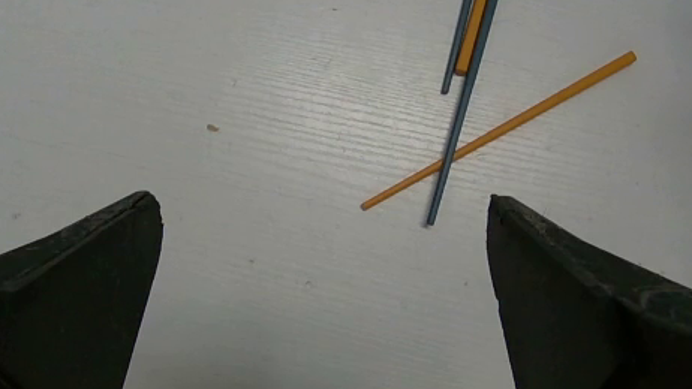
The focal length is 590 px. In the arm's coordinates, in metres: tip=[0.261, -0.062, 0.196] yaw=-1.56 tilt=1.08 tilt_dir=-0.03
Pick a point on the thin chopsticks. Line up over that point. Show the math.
Thin chopsticks: at (481, 2)
Where the gripper would land: (310, 233)
Gap right in the image ≈ 0.100 m
Gap up in the image ≈ 0.137 m
Image right, in the arm's axes = (cos(yaw), sin(yaw)) = (cos(-1.56), sin(-1.56)) = (0.011, -1.000)
Image up, in the arm's axes = (-sin(yaw), cos(yaw)) = (1.000, 0.011)
Move = gap right × image right + gap up × image up = 0.100 × (0.011, -1.000) + 0.137 × (1.000, 0.011) = (0.138, -0.098) m
New position = tip + move = (0.261, -0.062) + (0.138, -0.098) = (0.399, -0.160) m
Length of the move = √(0.138² + (-0.098)²) = 0.169 m
Lined up already (within 0.02 m)? 0.169 ≥ 0.02, so no
